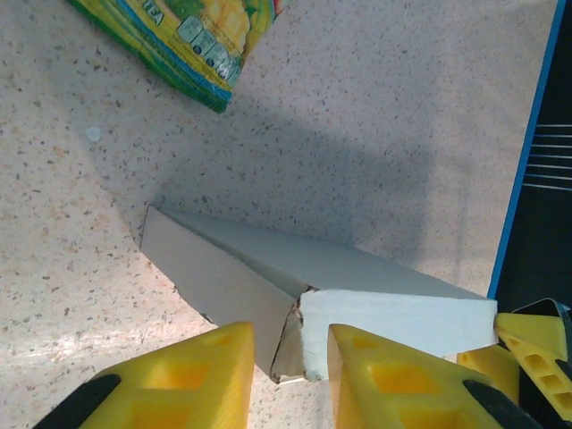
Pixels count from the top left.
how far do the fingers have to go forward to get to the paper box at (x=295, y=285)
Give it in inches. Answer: 0.9 in.
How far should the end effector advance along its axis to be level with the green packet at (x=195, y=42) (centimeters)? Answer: Something like 12.1 cm.
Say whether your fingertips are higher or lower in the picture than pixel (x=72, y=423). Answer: The fingertips are higher in the picture.
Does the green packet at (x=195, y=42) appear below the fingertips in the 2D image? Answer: No.
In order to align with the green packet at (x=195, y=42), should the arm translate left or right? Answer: left
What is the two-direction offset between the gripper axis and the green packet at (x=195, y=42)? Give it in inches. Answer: It's 1.9 in left and 2.8 in up.
